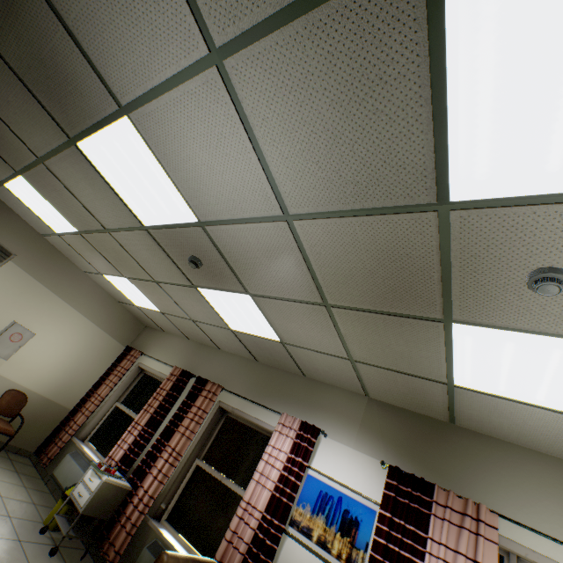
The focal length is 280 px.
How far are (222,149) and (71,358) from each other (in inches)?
253

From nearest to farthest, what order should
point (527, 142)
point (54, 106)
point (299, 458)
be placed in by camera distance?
1. point (527, 142)
2. point (54, 106)
3. point (299, 458)

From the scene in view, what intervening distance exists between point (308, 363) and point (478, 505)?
2.22 meters

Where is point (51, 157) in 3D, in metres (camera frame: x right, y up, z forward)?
(-2.52, 1.35, 3.09)

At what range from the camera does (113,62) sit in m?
1.78

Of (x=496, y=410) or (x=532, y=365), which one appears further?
(x=496, y=410)

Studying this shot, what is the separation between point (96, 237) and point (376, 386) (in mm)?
4493

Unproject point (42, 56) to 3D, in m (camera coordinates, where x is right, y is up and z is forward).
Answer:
(-1.71, 1.61, 2.02)

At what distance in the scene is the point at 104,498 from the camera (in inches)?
149

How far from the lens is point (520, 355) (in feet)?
6.59

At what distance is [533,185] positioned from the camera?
1229 millimetres

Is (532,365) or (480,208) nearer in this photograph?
(480,208)

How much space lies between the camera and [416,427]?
3.44m

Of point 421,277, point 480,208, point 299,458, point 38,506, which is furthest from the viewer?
point 38,506

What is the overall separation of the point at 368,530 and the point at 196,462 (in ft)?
8.57

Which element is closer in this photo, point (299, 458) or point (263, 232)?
point (263, 232)

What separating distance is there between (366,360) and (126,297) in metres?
5.27

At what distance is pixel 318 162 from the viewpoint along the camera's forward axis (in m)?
1.62

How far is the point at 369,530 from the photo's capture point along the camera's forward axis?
9.68 feet

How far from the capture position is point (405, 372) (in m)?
2.96

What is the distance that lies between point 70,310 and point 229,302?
14.7ft

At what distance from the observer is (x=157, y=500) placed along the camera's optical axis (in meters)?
4.01

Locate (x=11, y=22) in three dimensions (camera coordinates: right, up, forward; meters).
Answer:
(-1.84, 1.76, 1.92)
